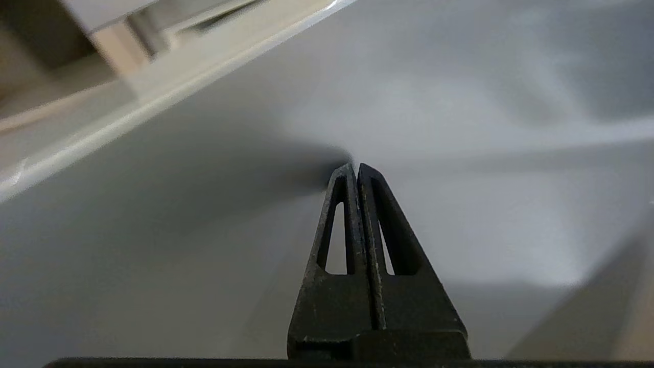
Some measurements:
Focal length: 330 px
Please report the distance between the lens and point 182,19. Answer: Around 43.6 cm.
